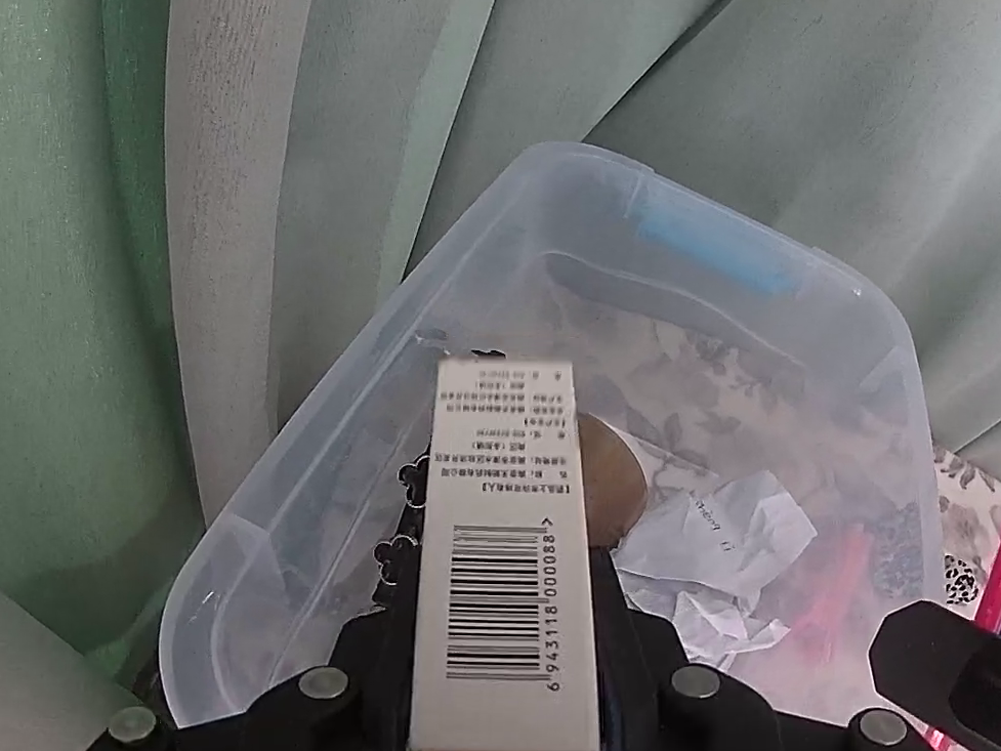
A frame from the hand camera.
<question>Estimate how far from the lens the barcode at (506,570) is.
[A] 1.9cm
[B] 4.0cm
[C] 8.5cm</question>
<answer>[C] 8.5cm</answer>
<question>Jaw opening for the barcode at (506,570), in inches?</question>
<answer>0.5in.</answer>
